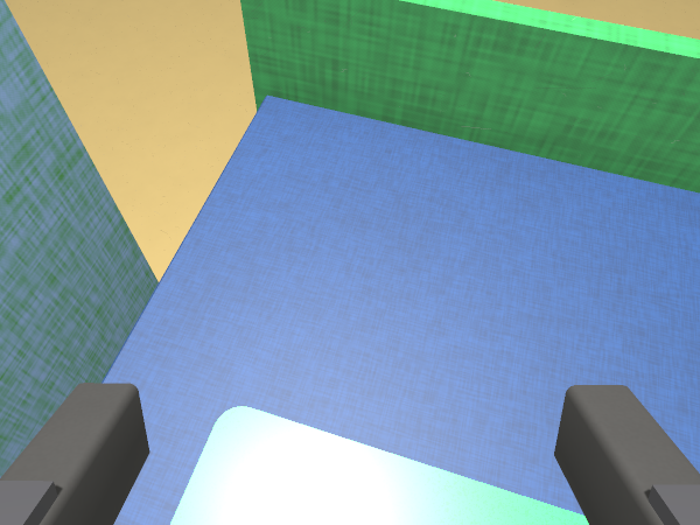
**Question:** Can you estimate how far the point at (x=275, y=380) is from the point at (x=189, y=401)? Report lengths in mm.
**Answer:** roughly 50 mm

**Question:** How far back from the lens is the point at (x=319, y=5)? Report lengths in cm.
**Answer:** Approximately 35.7 cm.

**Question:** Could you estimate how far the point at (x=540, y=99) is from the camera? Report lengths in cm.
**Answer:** Depth: 36.8 cm.

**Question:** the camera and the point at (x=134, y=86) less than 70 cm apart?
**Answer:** no

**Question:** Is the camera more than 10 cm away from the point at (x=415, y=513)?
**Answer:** yes

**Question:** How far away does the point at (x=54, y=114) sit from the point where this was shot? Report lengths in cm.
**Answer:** Somewhere near 55.2 cm.

